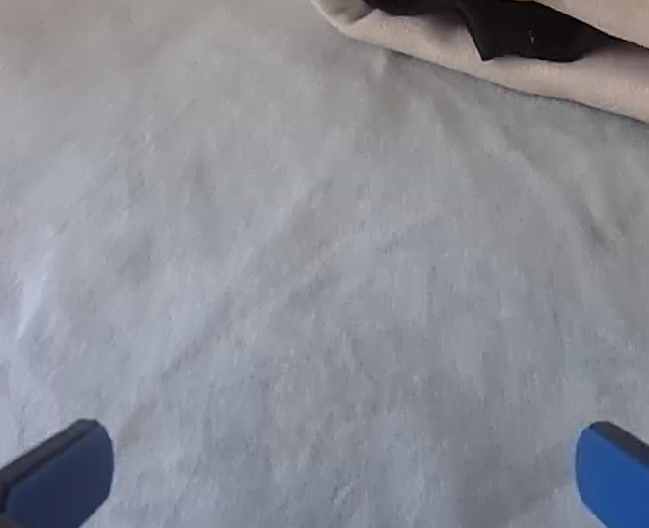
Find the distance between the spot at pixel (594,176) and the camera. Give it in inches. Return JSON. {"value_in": 9.7}
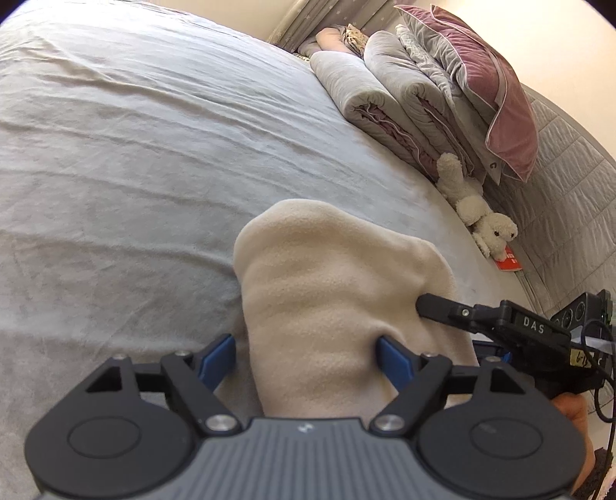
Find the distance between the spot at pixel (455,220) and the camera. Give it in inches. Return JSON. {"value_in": 25.1}
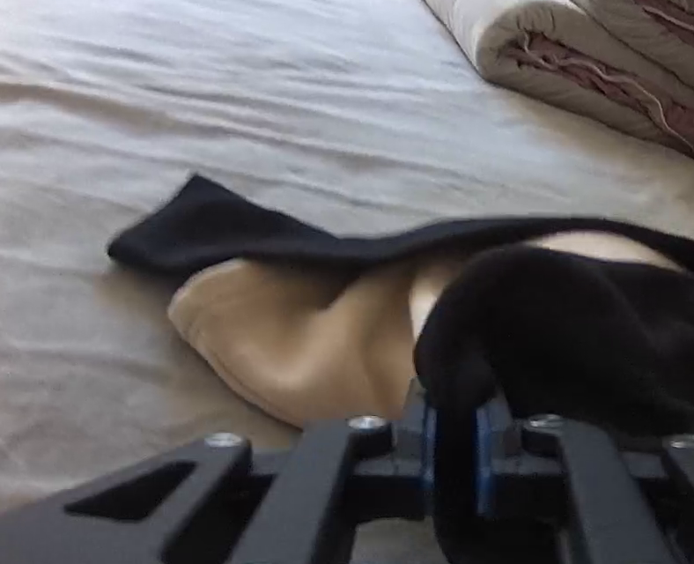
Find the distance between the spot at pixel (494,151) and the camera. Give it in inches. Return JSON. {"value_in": 21.8}
